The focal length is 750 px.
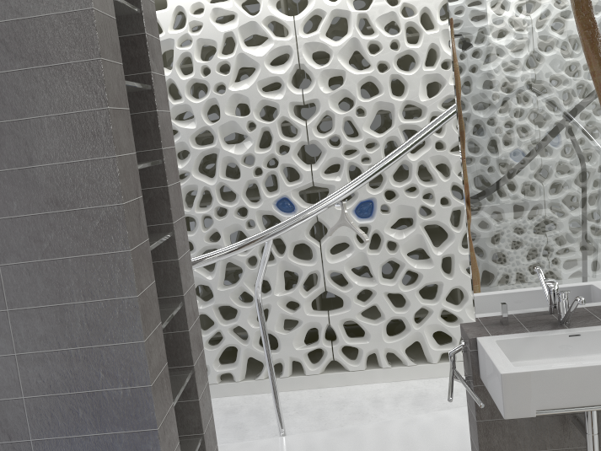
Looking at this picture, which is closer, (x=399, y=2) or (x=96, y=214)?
(x=96, y=214)

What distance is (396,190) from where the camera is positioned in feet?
16.4

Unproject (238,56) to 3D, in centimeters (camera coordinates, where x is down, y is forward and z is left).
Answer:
(-111, 492, 41)

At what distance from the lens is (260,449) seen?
3.96 metres

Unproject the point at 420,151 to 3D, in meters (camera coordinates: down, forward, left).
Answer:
(-0.49, 4.99, -0.79)

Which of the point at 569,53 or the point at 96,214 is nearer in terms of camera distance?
the point at 96,214

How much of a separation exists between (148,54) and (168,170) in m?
0.41

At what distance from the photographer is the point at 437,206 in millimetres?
5003

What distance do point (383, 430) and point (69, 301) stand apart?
7.83 feet

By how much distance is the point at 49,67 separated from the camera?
2029 mm

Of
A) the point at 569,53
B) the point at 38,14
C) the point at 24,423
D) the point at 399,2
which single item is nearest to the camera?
the point at 38,14

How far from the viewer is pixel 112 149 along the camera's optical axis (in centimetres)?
205

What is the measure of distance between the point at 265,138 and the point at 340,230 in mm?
1429

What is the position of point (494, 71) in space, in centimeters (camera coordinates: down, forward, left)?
(-54, 268, -68)

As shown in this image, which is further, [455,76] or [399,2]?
[399,2]

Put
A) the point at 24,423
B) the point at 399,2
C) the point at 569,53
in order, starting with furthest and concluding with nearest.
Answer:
the point at 399,2, the point at 569,53, the point at 24,423

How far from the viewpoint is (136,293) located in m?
2.11

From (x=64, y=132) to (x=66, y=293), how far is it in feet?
1.50

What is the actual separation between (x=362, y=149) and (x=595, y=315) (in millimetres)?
2432

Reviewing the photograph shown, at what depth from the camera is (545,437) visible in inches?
107

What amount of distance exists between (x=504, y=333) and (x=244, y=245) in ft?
4.94

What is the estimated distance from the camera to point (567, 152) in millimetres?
2711

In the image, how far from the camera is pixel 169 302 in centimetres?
270
